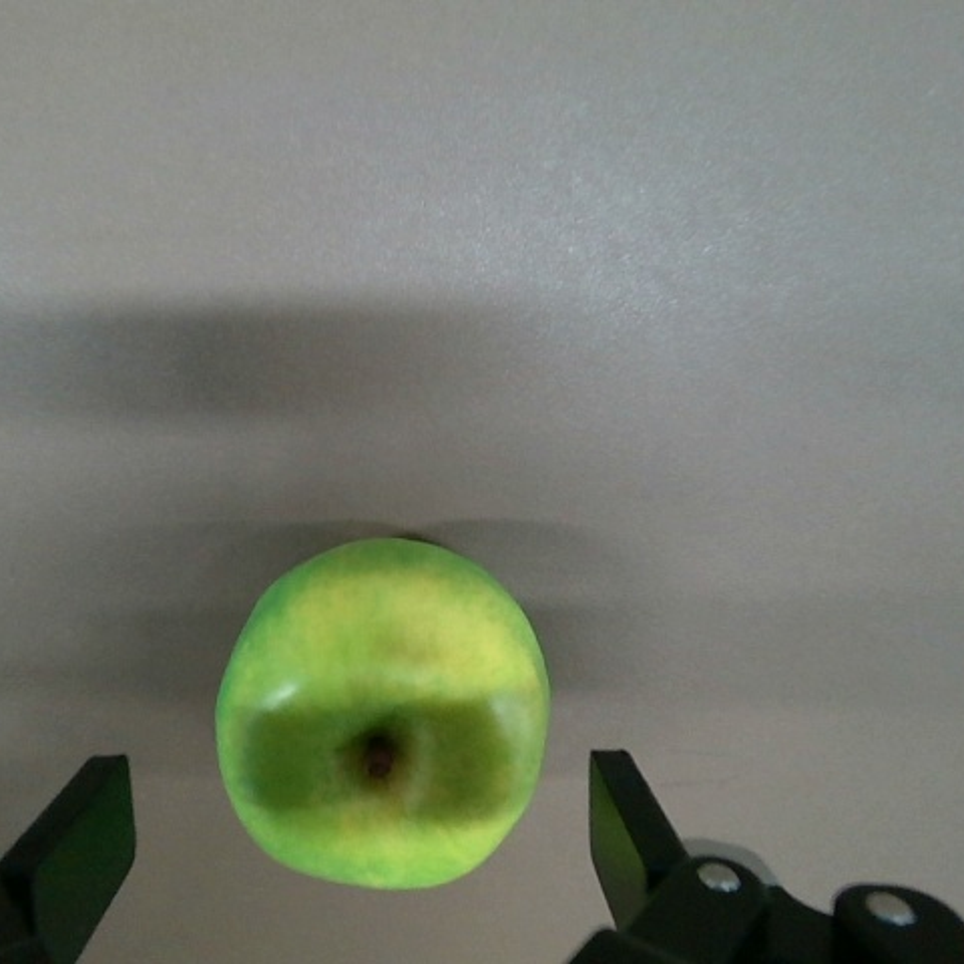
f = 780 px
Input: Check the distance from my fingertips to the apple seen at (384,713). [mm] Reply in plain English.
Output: Straight-line range from the fingertips to the apple seen at (384,713): 15 millimetres.
